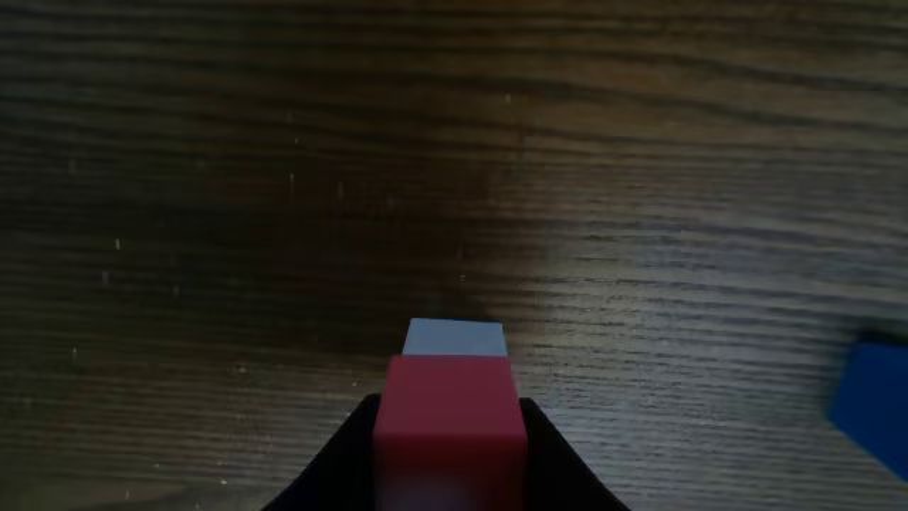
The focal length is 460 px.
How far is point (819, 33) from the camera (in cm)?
11.1
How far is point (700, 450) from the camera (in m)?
0.140
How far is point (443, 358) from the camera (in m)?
0.099
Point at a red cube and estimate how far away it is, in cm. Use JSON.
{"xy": [449, 416], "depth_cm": 8.1}
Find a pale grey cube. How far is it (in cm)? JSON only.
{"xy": [454, 338], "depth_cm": 11.8}
